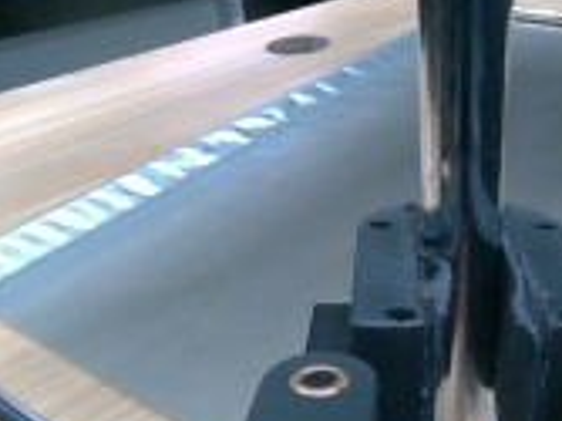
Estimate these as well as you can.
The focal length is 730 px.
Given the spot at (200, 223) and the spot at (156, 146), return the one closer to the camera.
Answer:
The spot at (200, 223)
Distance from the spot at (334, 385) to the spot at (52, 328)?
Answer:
0.235 m
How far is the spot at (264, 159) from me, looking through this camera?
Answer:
0.397 m
